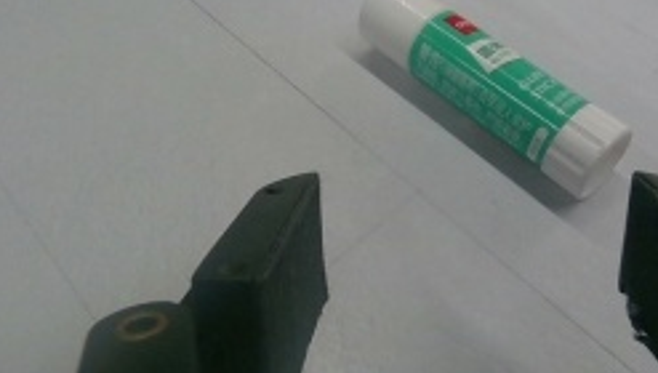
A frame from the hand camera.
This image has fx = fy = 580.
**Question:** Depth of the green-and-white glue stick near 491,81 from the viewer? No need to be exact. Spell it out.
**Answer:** Seventeen centimetres

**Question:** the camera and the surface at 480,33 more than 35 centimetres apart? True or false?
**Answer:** False

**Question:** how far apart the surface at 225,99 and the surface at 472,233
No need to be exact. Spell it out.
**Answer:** Ten centimetres

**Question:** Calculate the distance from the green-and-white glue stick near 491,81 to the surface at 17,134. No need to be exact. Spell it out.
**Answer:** Sixteen centimetres

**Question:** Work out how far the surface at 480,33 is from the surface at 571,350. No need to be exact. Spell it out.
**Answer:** Ten centimetres

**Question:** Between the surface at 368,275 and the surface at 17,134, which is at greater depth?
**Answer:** The surface at 17,134

